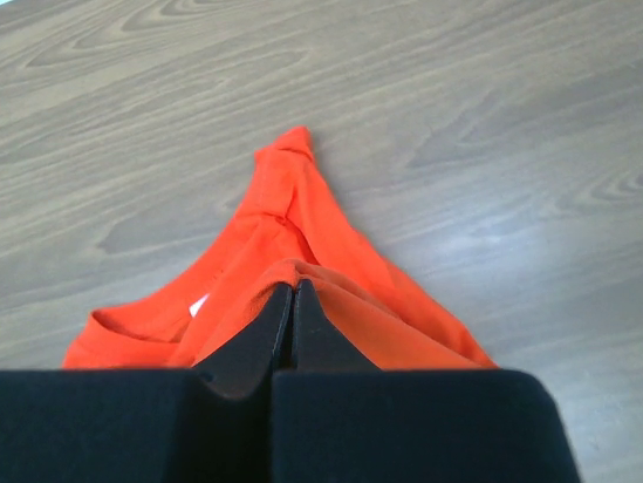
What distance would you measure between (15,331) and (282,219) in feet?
0.768

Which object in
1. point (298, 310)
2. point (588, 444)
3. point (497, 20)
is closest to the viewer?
point (298, 310)

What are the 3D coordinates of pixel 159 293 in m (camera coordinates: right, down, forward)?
(-0.118, 0.038, 0.333)

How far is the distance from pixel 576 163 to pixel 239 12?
26.9 centimetres

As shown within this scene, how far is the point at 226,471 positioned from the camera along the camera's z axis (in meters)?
0.054

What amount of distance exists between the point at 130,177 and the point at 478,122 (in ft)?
0.856

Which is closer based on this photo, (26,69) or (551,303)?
(551,303)

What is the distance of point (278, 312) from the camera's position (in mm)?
115

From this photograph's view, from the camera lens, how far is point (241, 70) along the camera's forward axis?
0.346 meters

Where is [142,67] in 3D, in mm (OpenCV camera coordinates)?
(-144, -140, 361)

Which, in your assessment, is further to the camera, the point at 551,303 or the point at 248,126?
the point at 248,126

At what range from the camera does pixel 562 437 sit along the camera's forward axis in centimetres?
3.2

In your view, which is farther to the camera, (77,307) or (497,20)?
(77,307)

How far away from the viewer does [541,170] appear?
0.997 feet

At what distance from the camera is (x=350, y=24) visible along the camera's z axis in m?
0.335

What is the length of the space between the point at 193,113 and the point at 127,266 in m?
0.128

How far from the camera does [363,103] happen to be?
328mm

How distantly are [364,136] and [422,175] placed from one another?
0.161 ft

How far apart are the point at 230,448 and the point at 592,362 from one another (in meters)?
0.301

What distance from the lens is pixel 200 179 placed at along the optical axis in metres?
0.343

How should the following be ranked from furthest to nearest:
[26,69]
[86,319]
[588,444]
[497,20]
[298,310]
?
[26,69] > [86,319] > [497,20] > [588,444] > [298,310]

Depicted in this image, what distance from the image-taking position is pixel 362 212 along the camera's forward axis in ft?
1.052

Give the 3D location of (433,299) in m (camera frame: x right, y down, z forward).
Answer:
(0.074, 0.038, 0.307)
